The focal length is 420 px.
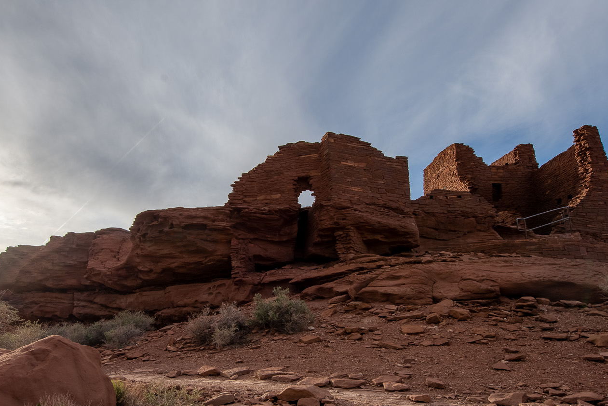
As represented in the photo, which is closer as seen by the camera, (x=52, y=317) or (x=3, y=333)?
(x=3, y=333)

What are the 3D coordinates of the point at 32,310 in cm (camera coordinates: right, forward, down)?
(-1167, 1669, 463)

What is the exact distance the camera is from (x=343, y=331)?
893 centimetres

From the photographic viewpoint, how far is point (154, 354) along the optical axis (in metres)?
9.79

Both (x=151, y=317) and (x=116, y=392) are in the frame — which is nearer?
(x=116, y=392)

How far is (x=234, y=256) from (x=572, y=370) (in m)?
10.2

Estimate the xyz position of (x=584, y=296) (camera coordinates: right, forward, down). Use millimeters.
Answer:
(6441, 9981, 2222)

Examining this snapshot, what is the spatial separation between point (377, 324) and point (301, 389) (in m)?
4.93

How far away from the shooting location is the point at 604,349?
682 cm

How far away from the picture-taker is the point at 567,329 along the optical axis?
808 centimetres

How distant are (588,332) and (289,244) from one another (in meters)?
9.27

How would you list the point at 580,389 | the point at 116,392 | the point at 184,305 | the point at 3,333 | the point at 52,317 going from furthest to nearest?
the point at 52,317 > the point at 184,305 > the point at 3,333 > the point at 580,389 > the point at 116,392

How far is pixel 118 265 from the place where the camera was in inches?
623

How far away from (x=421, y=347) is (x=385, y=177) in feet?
27.6

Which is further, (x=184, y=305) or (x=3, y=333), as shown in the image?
(x=184, y=305)

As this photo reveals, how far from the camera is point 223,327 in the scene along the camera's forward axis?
9.93m

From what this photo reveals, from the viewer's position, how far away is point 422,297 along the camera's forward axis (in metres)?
10.3

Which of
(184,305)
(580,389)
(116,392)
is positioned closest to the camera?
(116,392)

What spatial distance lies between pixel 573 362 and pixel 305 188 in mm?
10539

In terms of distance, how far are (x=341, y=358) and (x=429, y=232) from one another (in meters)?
8.86

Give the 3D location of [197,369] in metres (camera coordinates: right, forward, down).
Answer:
(-2.00, 7.40, 3.13)

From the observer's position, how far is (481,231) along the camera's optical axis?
15458 mm

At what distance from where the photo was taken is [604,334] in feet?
23.9
